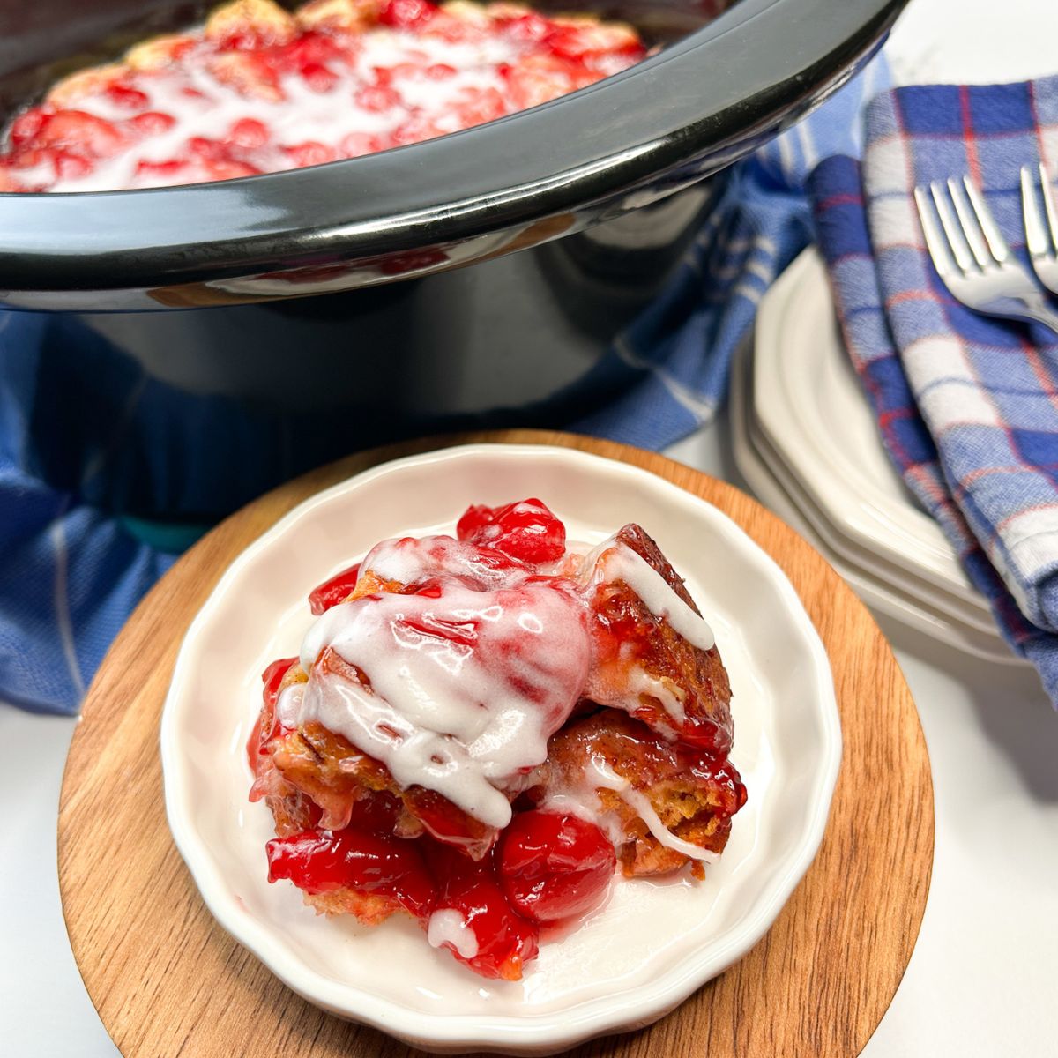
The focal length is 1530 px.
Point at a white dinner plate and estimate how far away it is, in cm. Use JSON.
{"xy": [841, 434], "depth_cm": 49.2}
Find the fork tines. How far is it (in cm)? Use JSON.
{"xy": [963, 231], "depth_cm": 50.9}
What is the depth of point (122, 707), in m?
0.423
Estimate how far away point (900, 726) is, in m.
0.418
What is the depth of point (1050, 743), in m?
0.458
